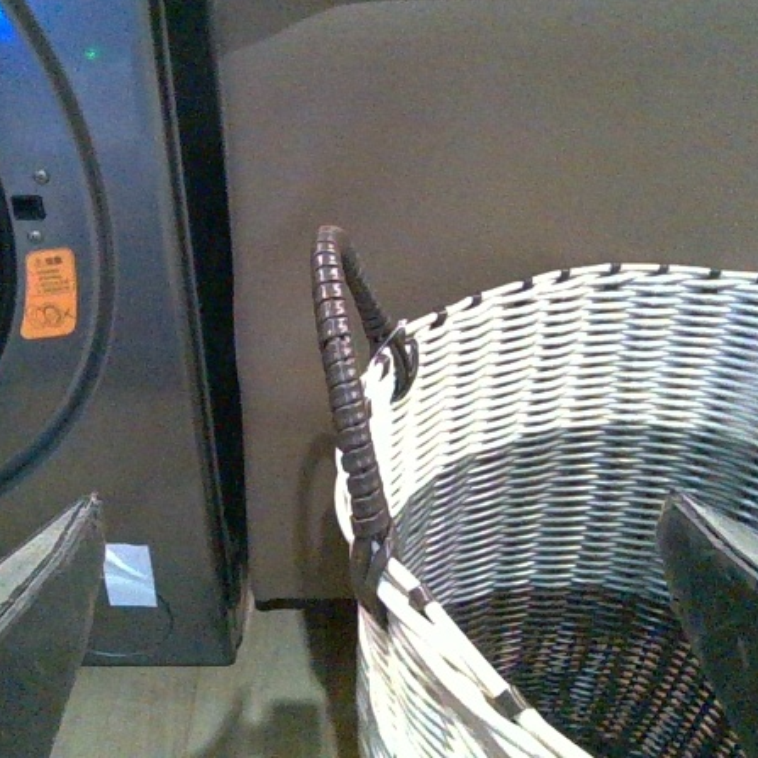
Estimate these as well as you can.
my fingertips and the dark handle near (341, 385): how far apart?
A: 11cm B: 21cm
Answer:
A
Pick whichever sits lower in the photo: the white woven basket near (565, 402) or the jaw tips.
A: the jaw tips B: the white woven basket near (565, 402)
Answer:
A
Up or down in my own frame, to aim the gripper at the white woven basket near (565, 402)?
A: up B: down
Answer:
B
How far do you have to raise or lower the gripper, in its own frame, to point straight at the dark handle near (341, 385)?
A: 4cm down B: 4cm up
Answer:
A
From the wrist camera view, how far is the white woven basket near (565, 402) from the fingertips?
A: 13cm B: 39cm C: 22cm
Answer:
B
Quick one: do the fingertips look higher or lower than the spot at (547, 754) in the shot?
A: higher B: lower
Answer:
A
